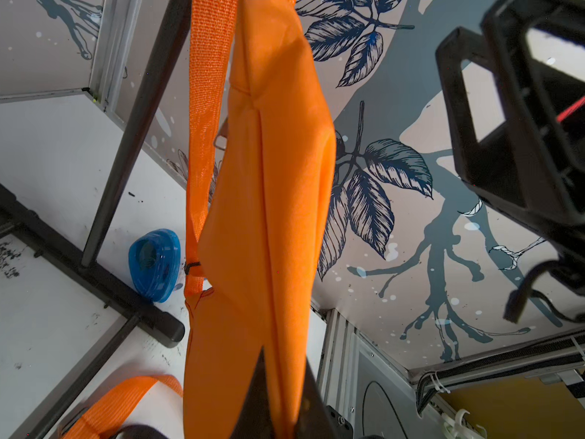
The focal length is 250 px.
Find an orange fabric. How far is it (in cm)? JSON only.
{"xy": [100, 423], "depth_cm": 26.6}
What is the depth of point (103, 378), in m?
0.293
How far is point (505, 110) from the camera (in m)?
0.096
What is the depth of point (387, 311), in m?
0.570
